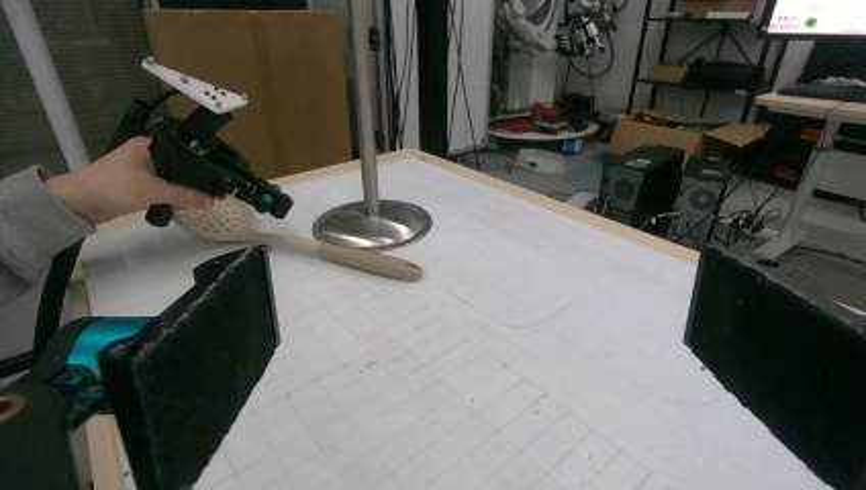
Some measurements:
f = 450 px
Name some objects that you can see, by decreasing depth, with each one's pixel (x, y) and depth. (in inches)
1. black metal shelf: [719, 29]; 123.2 in
2. open cardboard box: [711, 137]; 95.7 in
3. large cardboard box: [289, 66]; 73.2 in
4. black computer tower: [638, 186]; 69.5 in
5. metal stand: [791, 231]; 65.1 in
6. black computer tower: [705, 180]; 61.3 in
7. white desk: [834, 113]; 46.9 in
8. metal stand: [370, 223]; 21.3 in
9. beige slotted spoon: [231, 219]; 19.8 in
10. white desk: [540, 344]; 14.1 in

